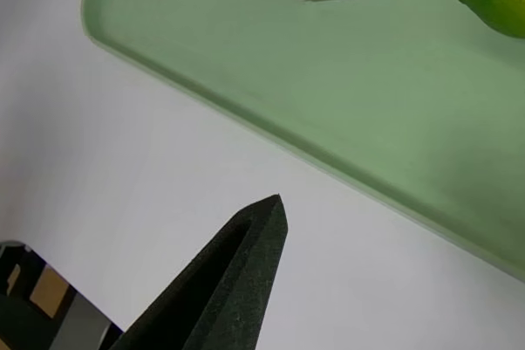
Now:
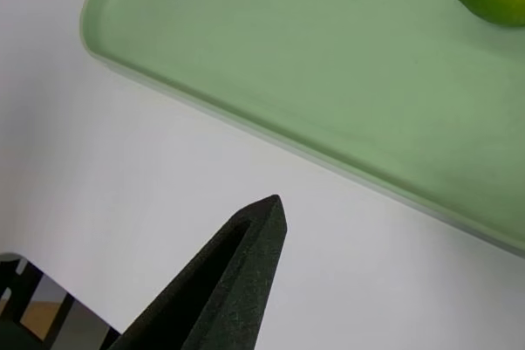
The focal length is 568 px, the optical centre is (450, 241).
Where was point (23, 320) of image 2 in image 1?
[33, 297]
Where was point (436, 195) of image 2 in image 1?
[444, 213]
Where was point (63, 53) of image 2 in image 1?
[65, 37]
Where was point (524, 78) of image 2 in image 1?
out of view
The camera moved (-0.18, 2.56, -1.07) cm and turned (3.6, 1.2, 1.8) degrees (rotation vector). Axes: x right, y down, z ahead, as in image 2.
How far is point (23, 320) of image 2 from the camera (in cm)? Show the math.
In image 1: (33, 297)
Lens distortion: small
With the camera's turn undone = (33, 297) rotated by (-3.6, -1.2, -1.8) degrees = (13, 348)
Shift in y = 348 - 320 = 28 px
Pixels from centre = 348 - 241 = 107 px
Depth = (focal length * move down - pixels from centre * move ahead) / shift = (568 * 2.56 - 107 * (-1.07)) / 28 = (1454.08 - (-114.49)) / 28 = 1568.57 / 28 = 56.0 cm
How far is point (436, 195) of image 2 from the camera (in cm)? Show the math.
In image 1: (444, 213)
Lens distortion: small
With the camera's turn undone = (444, 213) rotated by (-3.6, -1.2, -1.8) degrees = (432, 249)
Shift in y = 249 - 195 = 54 px
Pixels from centre = 249 - 241 = 8 px
Depth = (focal length * move down - pixels from centre * move ahead) / shift = (568 * 2.56 - 8 * (-1.07)) / 54 = (1454.08 - (-8.56)) / 54 = 1462.64 / 54 = 27.1 cm
